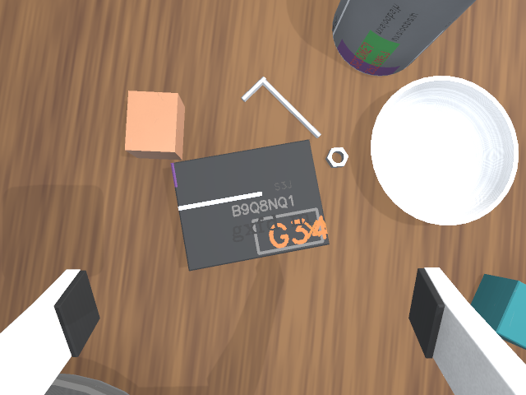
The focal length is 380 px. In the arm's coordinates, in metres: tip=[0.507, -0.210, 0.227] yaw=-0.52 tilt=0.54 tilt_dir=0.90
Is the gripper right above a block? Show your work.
Block: pixel (154, 125)
Going straight down, the gripper lands at: (247, 259)
Gap right in the picture ≈ -0.056 m
Gap up in the picture ≈ 0.084 m
Picture right, in the arm's axes = (cos(yaw), sin(yaw)) = (cos(-0.52), sin(-0.52)) = (0.868, -0.497)
Picture up, in the arm's axes = (-sin(yaw), cos(yaw)) = (0.497, 0.868)
Move = gap right × picture right + gap up × picture up = -0.056 × (0.868, -0.497) + 0.084 × (0.497, 0.868) = (-0.007, 0.101) m
Goal = tip + move = (0.507, -0.210) + (-0.007, 0.101) = (0.500, -0.109) m
Distance to move = √((-0.007)² + 0.101²) = 0.101 m
Lined up (within 0.02 m)? 0.101 ≥ 0.02, so no
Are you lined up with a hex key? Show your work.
Hex key: pixel (283, 101)
Going straight down, the gripper lands at: (247, 259)
Gap right in the picture ≈ 0.026 m
Gap up in the picture ≈ 0.108 m
Picture right, in the arm's axes = (cos(yaw), sin(yaw)) = (cos(-0.52), sin(-0.52)) = (0.868, -0.497)
Picture up, in the arm's axes = (-sin(yaw), cos(yaw)) = (0.497, 0.868)
Move = gap right × picture right + gap up × picture up = 0.026 × (0.868, -0.497) + 0.108 × (0.497, 0.868) = (0.076, 0.081) m
Goal = tip + move = (0.507, -0.210) + (0.076, 0.081) = (0.583, -0.129) m
Distance to move = √(0.076² + 0.081²) = 0.111 m
Lined up (within 0.02 m)? 0.111 ≥ 0.02, so no
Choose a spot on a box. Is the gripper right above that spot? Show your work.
Box: pixel (249, 204)
Going straight down, the gripper lands at: (247, 259)
Gap right in the picture ≈ 0.001 m
Gap up in the picture ≈ 0.035 m
Picture right, in the arm's axes = (cos(yaw), sin(yaw)) = (cos(-0.52), sin(-0.52)) = (0.868, -0.497)
Picture up, in the arm's axes = (-sin(yaw), cos(yaw)) = (0.497, 0.868)
Move = gap right × picture right + gap up × picture up = 0.001 × (0.868, -0.497) + 0.035 × (0.497, 0.868) = (0.018, 0.030) m
Goal = tip + move = (0.507, -0.210) + (0.018, 0.030) = (0.525, -0.180) m
Distance to move = √(0.018² + 0.030²) = 0.035 m
Lined up (within 0.02 m)? 0.035 ≥ 0.02, so no
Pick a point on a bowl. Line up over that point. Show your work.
Bowl: pixel (445, 150)
Going straight down, the gripper lands at: (247, 259)
Gap right in the picture ≈ 0.139 m
Gap up in the picture ≈ 0.073 m
Picture right, in the arm's axes = (cos(yaw), sin(yaw)) = (cos(-0.52), sin(-0.52)) = (0.868, -0.497)
Picture up, in the arm's axes = (-sin(yaw), cos(yaw)) = (0.497, 0.868)
Move = gap right × picture right + gap up × picture up = 0.139 × (0.868, -0.497) + 0.073 × (0.497, 0.868) = (0.157, -0.006) m
Goal = tip + move = (0.507, -0.210) + (0.157, -0.006) = (0.664, -0.216) m
Distance to move = √(0.157² + (-0.006)²) = 0.157 m
Lined up to begin with (within 0.02 m)? 0.157 ≥ 0.02, so no
